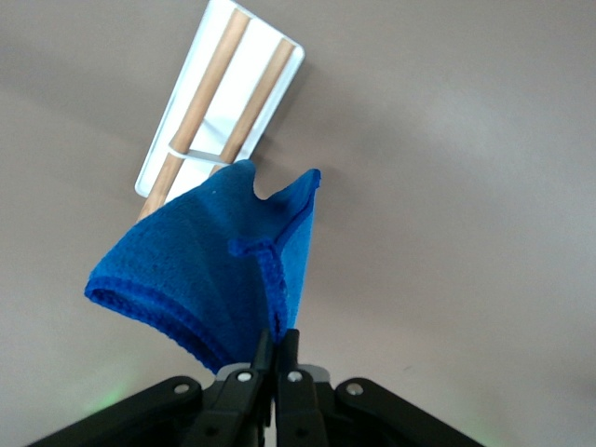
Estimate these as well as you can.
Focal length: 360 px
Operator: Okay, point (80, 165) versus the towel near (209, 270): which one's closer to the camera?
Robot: the towel near (209, 270)
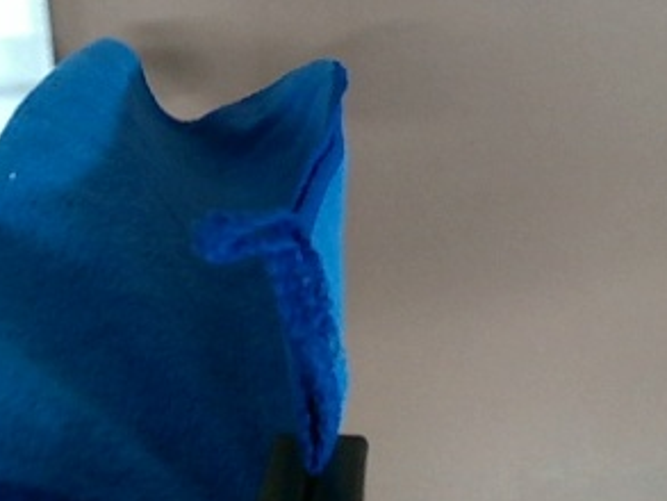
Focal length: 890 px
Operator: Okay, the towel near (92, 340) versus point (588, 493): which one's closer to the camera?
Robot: the towel near (92, 340)
